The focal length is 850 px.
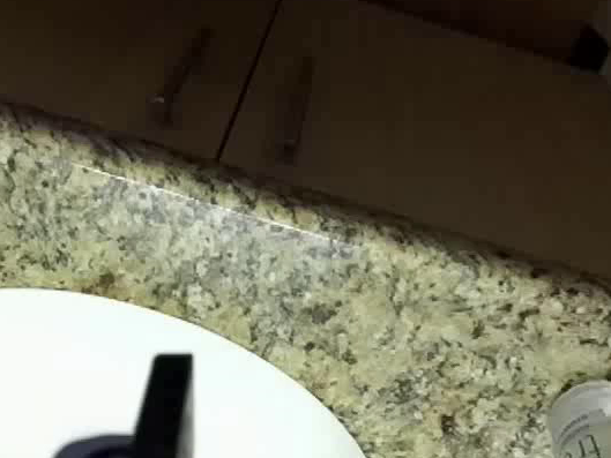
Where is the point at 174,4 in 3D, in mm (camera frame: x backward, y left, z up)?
(-847, 129, 220)

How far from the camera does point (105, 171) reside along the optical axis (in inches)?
19.14

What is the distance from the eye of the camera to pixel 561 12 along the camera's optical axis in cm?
133.8

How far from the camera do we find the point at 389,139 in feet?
2.27

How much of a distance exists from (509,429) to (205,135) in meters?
0.28

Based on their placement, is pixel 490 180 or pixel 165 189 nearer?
pixel 165 189

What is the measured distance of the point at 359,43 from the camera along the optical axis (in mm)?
909

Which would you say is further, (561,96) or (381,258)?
(561,96)

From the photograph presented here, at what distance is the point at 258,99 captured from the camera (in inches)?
27.04

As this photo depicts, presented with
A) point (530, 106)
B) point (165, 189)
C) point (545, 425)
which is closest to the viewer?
point (165, 189)

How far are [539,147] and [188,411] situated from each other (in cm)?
69.3

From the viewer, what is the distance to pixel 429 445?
0.56 meters

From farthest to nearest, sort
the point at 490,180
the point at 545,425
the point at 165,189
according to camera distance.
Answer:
the point at 490,180, the point at 545,425, the point at 165,189

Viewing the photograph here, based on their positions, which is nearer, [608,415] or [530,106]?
[608,415]

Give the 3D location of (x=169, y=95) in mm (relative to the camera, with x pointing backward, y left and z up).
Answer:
(-620, 99, 97)

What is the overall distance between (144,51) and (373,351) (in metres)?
0.34

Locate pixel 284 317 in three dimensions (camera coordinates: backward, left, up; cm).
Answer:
(-52.4, 1.3, -5.6)

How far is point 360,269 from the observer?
506 millimetres

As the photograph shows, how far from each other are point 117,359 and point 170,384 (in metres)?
0.44

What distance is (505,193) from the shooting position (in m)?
0.66

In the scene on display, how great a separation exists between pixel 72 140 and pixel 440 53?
1.884 feet

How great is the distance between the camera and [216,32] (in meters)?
0.80
